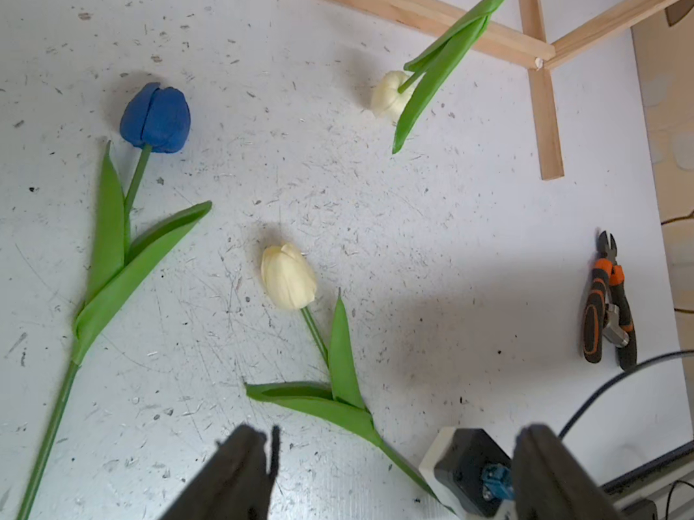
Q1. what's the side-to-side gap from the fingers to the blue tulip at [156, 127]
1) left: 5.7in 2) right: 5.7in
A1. 1

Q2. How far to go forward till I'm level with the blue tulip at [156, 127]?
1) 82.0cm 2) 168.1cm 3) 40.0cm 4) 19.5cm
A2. 4

